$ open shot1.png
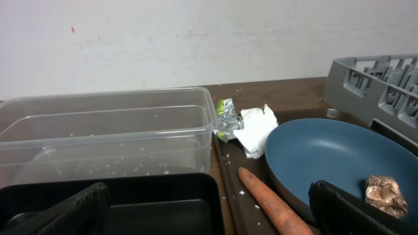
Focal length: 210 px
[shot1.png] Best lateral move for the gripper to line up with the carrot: right.
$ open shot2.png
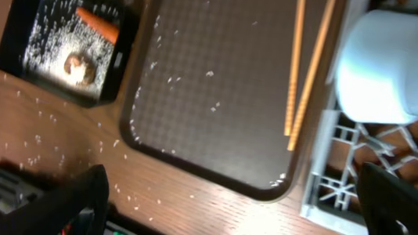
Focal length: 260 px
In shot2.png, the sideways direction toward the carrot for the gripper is left.
